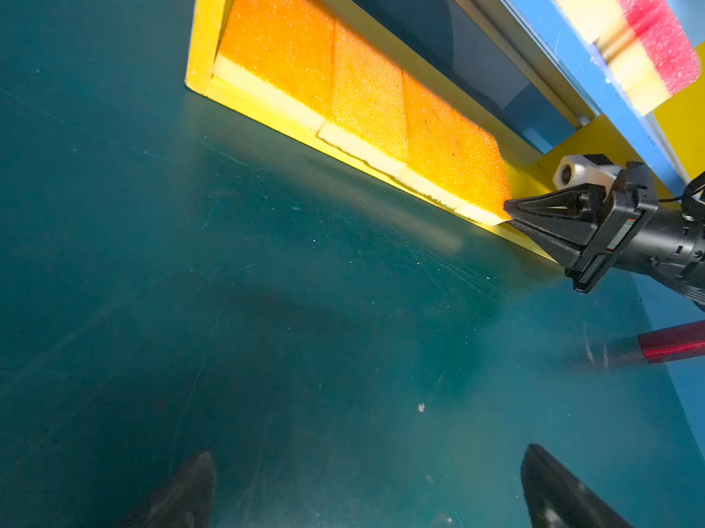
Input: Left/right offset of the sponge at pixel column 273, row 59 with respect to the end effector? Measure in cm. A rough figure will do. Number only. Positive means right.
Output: -5
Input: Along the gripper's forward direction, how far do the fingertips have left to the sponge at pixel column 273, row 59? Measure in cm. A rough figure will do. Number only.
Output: 16
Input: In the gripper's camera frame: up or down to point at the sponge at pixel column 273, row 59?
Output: up
